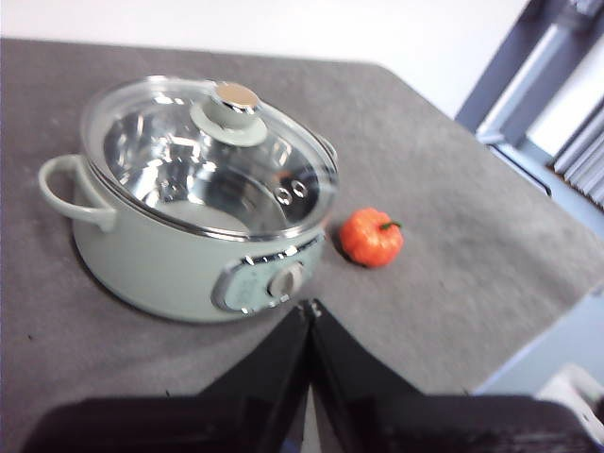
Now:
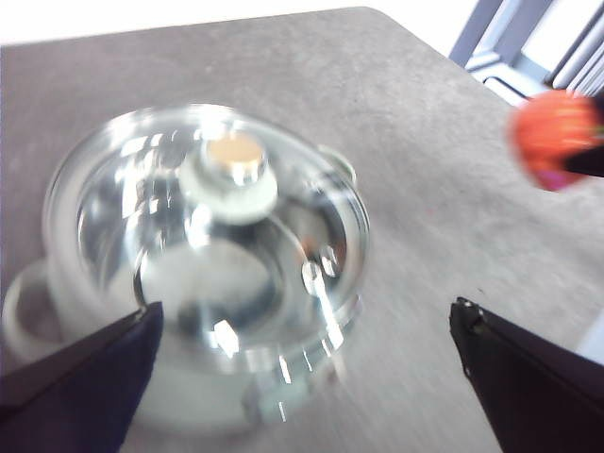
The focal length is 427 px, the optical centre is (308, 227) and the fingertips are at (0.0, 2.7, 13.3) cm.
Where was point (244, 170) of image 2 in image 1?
[242, 106]
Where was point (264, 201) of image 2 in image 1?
[255, 138]
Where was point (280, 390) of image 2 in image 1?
[246, 274]
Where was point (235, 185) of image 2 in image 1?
[234, 112]
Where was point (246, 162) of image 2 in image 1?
[243, 104]
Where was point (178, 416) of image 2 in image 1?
[163, 287]
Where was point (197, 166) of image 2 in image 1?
[205, 108]
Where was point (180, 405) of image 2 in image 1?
[166, 271]
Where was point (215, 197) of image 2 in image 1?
[217, 127]
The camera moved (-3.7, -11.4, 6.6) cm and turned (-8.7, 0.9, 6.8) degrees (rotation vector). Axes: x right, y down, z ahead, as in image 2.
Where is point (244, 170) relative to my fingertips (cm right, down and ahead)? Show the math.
Same point in image 1: (242, 106)
Lens distortion: small
Without the rotation = (242, 106) rotated by (8.7, -0.9, -6.8) degrees = (213, 42)
Disparity in y = 42 - 170 = -128 px
Pixels from centre = 42 - 227 = -185 px
Depth = (focal length * move down - pixels from centre * move ahead) / disparity = (427 * (-11.4) - (-185) * 6.6) / (-128) = (-4867.8 - (-1221)) / (-128) = -3646.8 / (-128) = 28.5 cm
Right of the camera = (x - centre x) * depth / focal length = (244 - 308) * 28.5 / 427 = -4.3 cm
Down from the camera = (y - centre y) * depth / focal length = (170 - 227) * 28.5 / 427 = -3.8 cm
From the fingertips = (right, down, depth) - fingertips = (-4.3, -3.8, 28.5) - (0.0, 2.7, 13.3) = (-4.3, -6.5, 15.2) cm
Is that point where the fingertips would close? no
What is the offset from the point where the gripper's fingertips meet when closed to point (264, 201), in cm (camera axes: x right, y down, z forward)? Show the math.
Same point in image 1: (255, 138)
Lens distortion: small
Without the rotation = (255, 138) rotated by (8.7, -0.9, -6.8) degrees = (231, 75)
Disparity in y = 75 - 201 = -126 px
Pixels from centre = 75 - 227 = -152 px
Depth = (focal length * move down - pixels from centre * move ahead) / disparity = (427 * (-11.4) - (-152) * 6.6) / (-126) = (-4867.8 - (-1003.2)) / (-126) = -3864.6 / (-126) = 30.7 cm
Right of the camera = (x - centre x) * depth / focal length = (264 - 308) * 30.7 / 427 = -3.2 cm
Down from the camera = (y - centre y) * depth / focal length = (201 - 227) * 30.7 / 427 = -1.9 cm
From the fingertips = (right, down, depth) - fingertips = (-3.2, -1.9, 30.7) - (0.0, 2.7, 13.3) = (-3.2, -4.6, 17.4) cm
Is that point where the fingertips would close? no
